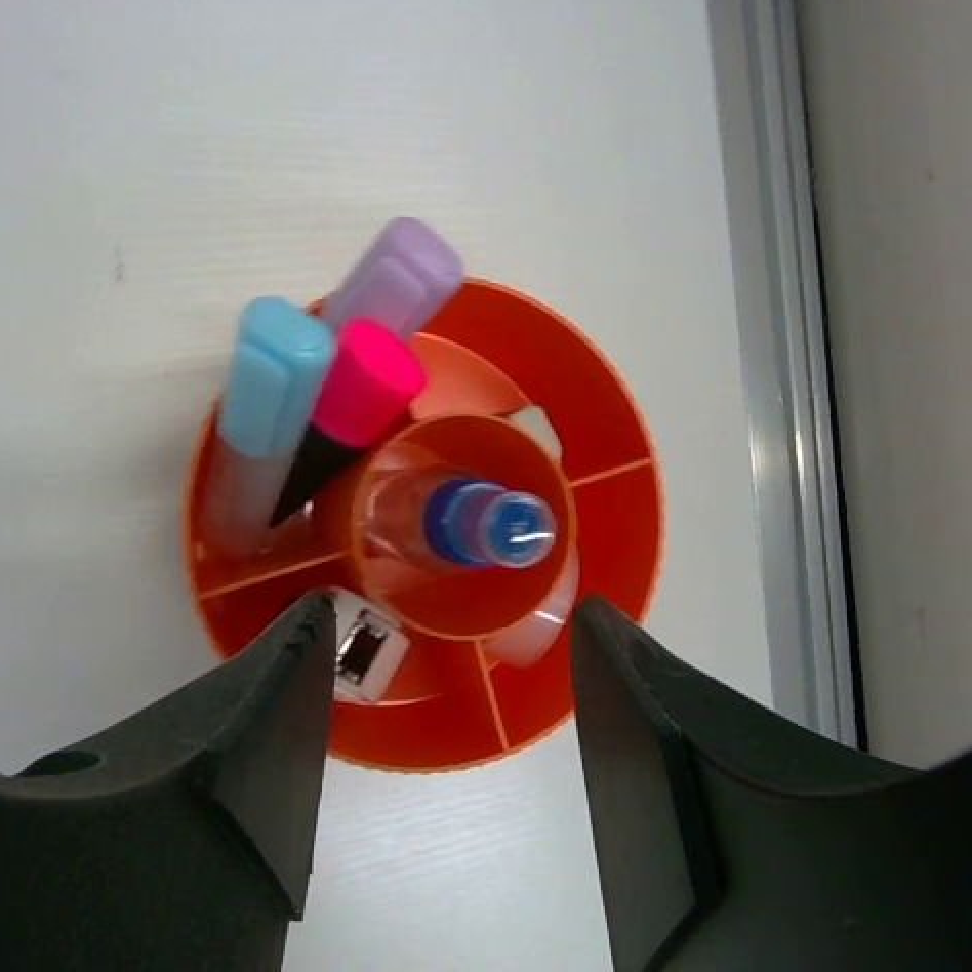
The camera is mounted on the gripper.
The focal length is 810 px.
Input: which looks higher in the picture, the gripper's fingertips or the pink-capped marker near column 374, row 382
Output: The pink-capped marker near column 374, row 382.
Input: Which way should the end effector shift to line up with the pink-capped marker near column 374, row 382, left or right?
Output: Left.
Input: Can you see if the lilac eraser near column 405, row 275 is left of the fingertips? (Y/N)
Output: Y.
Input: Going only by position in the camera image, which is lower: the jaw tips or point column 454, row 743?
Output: Point column 454, row 743.
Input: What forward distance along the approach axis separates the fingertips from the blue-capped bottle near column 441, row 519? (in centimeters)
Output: Approximately 4.7 cm.
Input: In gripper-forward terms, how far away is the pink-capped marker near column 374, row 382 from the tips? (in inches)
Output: Approximately 2.9 in.
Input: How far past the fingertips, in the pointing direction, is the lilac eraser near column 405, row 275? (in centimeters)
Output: Approximately 9.1 cm.
